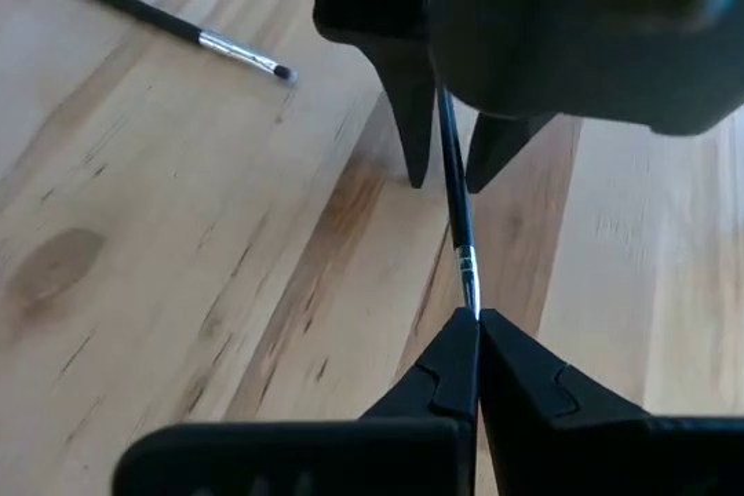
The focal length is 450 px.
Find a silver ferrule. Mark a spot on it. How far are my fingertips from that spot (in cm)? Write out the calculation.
Where the fingertips would meet: pixel (483, 326), depth ~ 10.9 cm
Silver ferrule: pixel (212, 40), depth ~ 17.8 cm
Forward = object depth - fingertip depth = 17.8 - 10.9 = 6.9 cm
Right of the fingertips ~ -10.2 cm
Down from the fingertips ~ -10.2 cm
Distance = sqrt(forward**2 + right**2 + down**2) = sqrt(6.9**2 + (-10.2)**2 + (-10.2)**2) = 16.0 cm
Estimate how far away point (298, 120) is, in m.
0.175
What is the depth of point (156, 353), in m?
0.133
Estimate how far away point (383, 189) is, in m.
0.171
